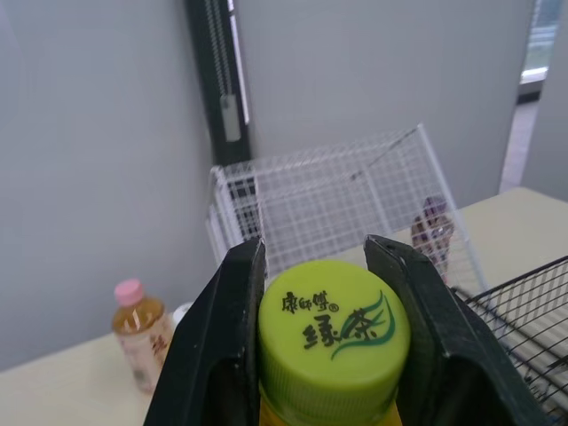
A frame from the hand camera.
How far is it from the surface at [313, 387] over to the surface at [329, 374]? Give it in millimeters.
4 mm
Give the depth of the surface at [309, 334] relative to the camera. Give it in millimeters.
66 mm
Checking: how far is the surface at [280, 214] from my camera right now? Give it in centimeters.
69.3 cm
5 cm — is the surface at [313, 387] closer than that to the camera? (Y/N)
N
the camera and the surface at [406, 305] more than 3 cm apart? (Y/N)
Y
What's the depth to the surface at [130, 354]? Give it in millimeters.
396 mm
